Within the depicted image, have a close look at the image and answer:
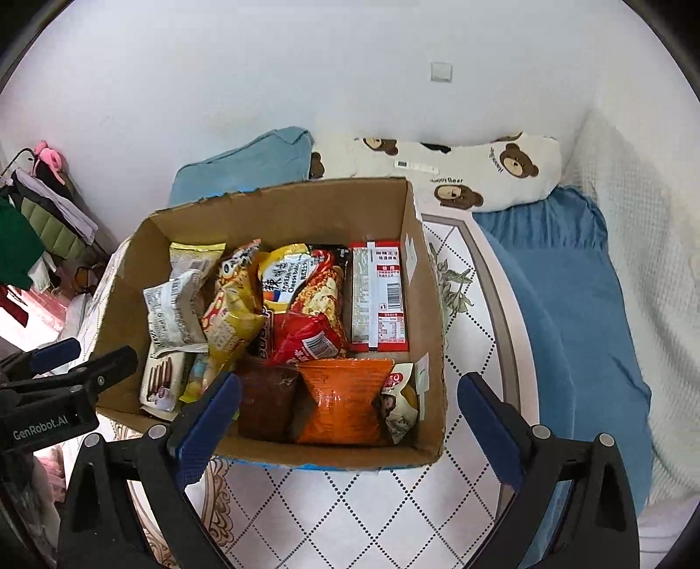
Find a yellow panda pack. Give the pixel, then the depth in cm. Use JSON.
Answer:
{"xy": [230, 319], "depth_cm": 23.6}

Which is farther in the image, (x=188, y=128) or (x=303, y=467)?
(x=188, y=128)

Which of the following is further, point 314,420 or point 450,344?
point 450,344

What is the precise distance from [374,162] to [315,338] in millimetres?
904

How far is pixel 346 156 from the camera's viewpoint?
37.08 inches

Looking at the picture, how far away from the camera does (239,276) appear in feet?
0.905

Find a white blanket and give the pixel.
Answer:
(646,245)

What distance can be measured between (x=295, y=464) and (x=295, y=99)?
1.135 meters

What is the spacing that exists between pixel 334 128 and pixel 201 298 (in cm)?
96.0

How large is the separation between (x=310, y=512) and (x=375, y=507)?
66 millimetres

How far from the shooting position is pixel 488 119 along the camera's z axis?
82.2cm

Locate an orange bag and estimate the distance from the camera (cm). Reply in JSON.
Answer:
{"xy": [344, 398], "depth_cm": 21.6}

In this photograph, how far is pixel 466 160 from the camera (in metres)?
0.862

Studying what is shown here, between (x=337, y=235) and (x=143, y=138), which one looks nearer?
(x=337, y=235)

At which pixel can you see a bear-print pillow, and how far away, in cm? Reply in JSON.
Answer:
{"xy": [460, 170], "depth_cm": 86.6}

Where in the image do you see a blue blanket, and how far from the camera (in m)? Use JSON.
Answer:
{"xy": [568, 316], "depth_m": 0.639}

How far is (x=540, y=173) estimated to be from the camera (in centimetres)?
75.6

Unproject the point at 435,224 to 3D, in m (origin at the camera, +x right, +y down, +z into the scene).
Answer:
(0.138, -0.115, 0.402)

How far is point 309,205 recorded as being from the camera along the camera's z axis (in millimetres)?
286

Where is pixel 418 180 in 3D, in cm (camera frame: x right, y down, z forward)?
(25.7, -42.5, 89.8)

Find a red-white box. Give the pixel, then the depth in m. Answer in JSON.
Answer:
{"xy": [378, 295], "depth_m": 0.302}

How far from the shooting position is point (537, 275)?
0.714 meters

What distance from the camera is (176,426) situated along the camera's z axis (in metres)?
0.071
